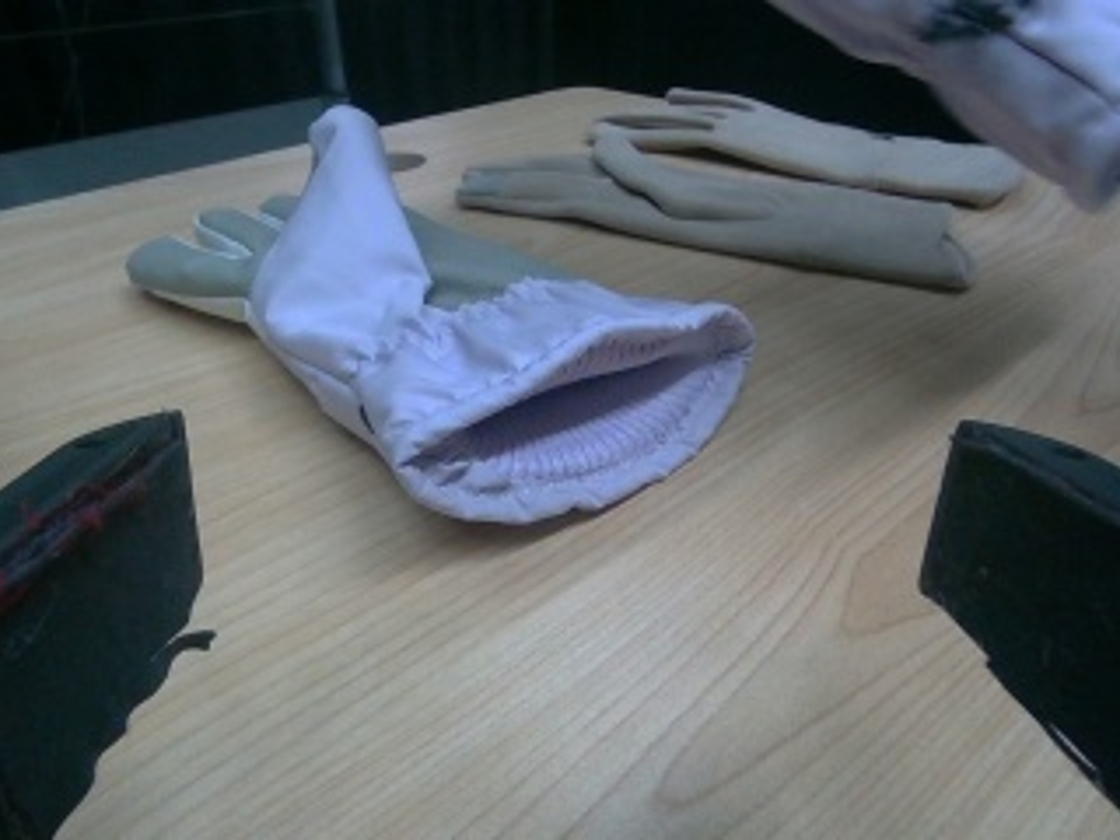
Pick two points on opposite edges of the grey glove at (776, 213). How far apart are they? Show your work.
Physical span ≈ 22.0 cm
Edges: (508, 164), (956, 246)
Apparent span = √((956 - 508)² + (246 - 164)²) = 455 px
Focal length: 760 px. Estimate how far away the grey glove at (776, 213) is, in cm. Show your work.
Depth = focal length × physical span / apparent span = 760 × 22.0 / 455 = 36.7 cm
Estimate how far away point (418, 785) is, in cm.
13.7
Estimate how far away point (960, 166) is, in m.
0.393
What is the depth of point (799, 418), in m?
0.228
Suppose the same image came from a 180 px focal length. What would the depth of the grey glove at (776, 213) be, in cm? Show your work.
Depth = focal length × physical span / apparent span = 180 × 22.0 / 455 = 8.7 cm
